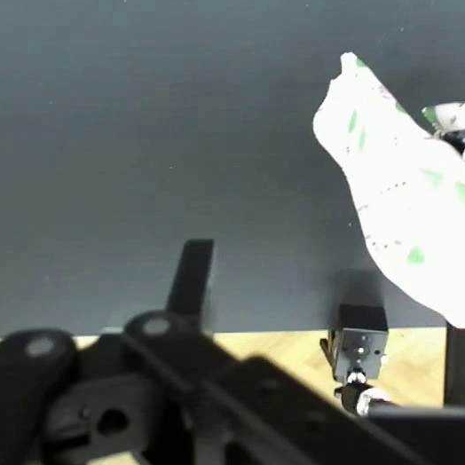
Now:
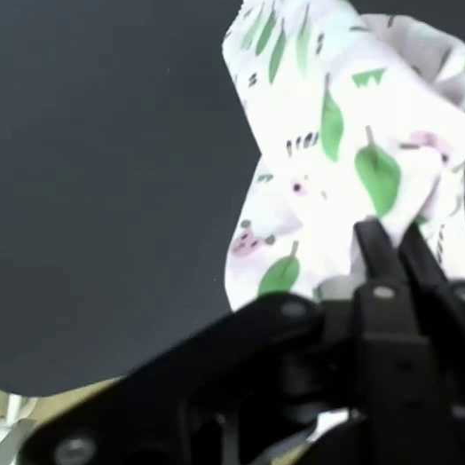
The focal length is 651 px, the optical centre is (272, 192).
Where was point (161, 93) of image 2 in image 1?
[41, 118]
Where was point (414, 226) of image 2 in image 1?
moved
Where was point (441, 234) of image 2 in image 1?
moved
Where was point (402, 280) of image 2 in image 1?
on the gripper
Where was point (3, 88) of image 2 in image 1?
out of view
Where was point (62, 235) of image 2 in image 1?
out of view
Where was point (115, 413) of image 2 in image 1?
on the gripper
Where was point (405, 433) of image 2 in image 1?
on the gripper
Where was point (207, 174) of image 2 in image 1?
[63, 191]
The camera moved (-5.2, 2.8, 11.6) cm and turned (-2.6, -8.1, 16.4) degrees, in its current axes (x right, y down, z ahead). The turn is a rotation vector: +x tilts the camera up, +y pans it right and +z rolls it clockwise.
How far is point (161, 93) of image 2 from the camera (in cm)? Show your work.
Same point in image 1: (41, 118)
Lens distortion: small
Corrected for the turn = (41, 118) rotated by (2.6, 8.1, -16.4) degrees = (123, 145)
Parallax in y = 145 - 93 = 52 px
Pixels from centre = 145 - 192 = -47 px
Depth = (focal length · move down - pixels from centre · move ahead) / parallax = (651 · 2.8 - (-47) · 11.6) / 52 = (1822.8 - (-545.2)) / 52 = 2368 / 52 = 45.5 cm
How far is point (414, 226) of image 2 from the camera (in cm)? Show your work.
Same point in image 1: it moved, so can't triangulate
Depth ≈ 15.6 cm
